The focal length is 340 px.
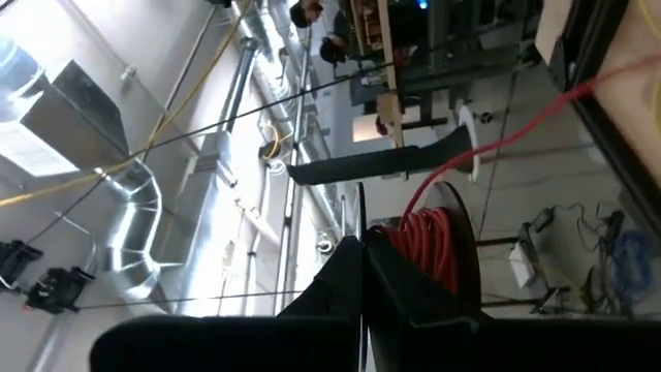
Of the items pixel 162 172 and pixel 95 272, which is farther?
pixel 162 172

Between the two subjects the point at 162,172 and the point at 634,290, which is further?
the point at 162,172

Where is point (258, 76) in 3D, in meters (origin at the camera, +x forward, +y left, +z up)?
(4.942, 1.102, 1.664)

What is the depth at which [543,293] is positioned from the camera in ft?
7.81

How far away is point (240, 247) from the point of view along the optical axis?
150.63 inches

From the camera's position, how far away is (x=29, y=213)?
6.042 ft

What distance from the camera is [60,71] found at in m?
1.72

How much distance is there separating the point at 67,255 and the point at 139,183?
0.58 metres

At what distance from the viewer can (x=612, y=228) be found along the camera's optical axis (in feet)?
5.40

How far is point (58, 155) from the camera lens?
1657 mm

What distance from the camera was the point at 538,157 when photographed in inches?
95.04

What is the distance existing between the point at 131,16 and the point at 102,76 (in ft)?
2.59

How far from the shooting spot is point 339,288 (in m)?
0.07

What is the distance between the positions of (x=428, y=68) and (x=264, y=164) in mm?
3080

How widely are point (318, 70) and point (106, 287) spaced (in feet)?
13.83

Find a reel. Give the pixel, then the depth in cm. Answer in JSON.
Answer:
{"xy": [439, 243], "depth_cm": 11.6}

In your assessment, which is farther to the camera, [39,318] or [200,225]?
[200,225]

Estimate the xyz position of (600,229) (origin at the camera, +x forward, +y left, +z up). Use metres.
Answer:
(1.753, -1.418, -0.214)
